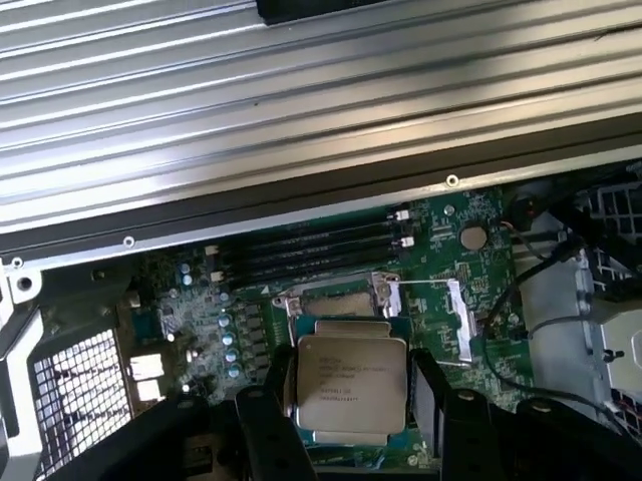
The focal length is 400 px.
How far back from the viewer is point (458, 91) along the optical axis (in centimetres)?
33.3

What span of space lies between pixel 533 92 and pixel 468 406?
32.2 centimetres

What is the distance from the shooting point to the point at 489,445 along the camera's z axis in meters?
0.080

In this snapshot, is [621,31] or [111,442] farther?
[621,31]

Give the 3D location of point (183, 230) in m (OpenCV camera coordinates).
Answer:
(-0.057, -0.006, 0.165)

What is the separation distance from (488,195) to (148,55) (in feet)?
1.009

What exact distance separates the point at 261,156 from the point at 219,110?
0.176 feet

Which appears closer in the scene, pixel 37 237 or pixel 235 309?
pixel 37 237

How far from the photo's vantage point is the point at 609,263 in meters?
0.291

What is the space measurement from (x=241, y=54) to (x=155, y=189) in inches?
5.39

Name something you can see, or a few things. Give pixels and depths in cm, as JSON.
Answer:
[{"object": "green motherboard", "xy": [201, 311], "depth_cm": 32.0}, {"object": "cpu", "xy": [351, 386], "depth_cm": 14.0}, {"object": "square processor socket", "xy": [336, 299], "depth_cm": 31.1}]

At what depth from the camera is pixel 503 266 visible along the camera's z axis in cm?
31.2

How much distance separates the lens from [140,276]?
1.042 ft

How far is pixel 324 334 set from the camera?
14.5cm

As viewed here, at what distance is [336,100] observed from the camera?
0.336 metres

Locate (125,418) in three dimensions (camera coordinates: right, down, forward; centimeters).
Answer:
(-13.9, 12.4, 28.0)

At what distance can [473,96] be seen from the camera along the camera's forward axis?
33.3 centimetres

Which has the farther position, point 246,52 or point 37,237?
point 246,52
